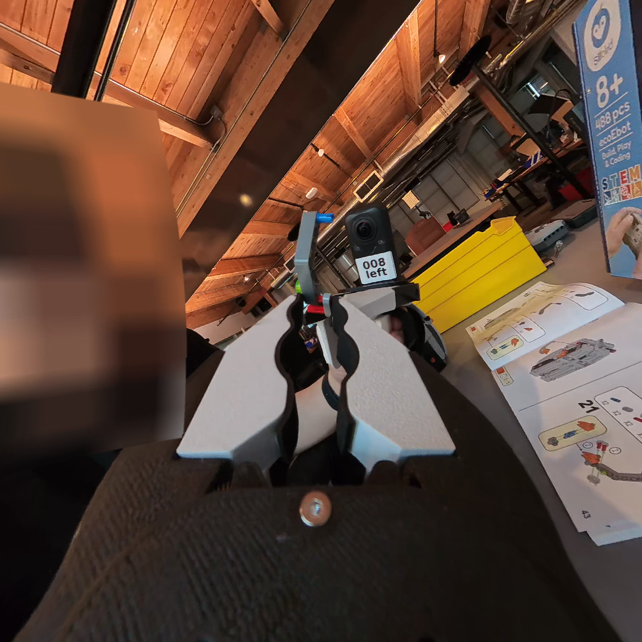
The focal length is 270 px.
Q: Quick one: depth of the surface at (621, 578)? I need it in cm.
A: 11.3 cm
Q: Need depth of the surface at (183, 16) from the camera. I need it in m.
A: 2.206 m
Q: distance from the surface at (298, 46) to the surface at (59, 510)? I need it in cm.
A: 368.8 cm
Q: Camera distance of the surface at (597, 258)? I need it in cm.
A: 36.1 cm
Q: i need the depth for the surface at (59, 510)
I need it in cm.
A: 23.9 cm
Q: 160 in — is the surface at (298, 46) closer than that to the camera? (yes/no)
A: yes
